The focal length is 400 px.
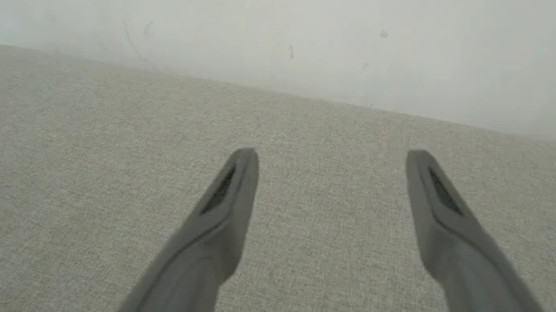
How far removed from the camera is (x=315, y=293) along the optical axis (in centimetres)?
24.6

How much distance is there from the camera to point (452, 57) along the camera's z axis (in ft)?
1.567

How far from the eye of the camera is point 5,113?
15.73 inches

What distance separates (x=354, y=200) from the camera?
0.997 feet

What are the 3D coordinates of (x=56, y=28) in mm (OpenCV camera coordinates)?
(-367, -213, 685)

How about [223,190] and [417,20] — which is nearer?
[223,190]

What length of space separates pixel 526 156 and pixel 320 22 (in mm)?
299

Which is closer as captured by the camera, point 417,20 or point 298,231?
point 298,231

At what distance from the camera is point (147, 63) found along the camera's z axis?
0.663m

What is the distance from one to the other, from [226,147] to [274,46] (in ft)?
0.838

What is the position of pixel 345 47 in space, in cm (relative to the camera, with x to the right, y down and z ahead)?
(9.0, -14.7, 52.1)

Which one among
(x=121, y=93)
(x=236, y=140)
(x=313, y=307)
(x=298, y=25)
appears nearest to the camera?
(x=313, y=307)

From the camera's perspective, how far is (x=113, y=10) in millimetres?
618

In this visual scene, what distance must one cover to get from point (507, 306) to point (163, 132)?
346mm

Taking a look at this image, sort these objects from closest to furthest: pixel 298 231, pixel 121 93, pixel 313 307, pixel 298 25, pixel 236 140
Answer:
pixel 313 307 → pixel 298 231 → pixel 236 140 → pixel 121 93 → pixel 298 25

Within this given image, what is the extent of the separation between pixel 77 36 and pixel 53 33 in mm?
49

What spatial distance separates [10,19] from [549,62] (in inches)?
33.09

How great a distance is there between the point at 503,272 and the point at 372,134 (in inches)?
12.74

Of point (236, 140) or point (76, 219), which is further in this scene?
point (236, 140)

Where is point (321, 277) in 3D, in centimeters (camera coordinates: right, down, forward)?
(2.7, 7.5, 25.3)

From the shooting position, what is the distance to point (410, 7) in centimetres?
45.5

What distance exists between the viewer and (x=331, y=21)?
1.656ft

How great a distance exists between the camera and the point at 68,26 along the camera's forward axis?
0.672 m
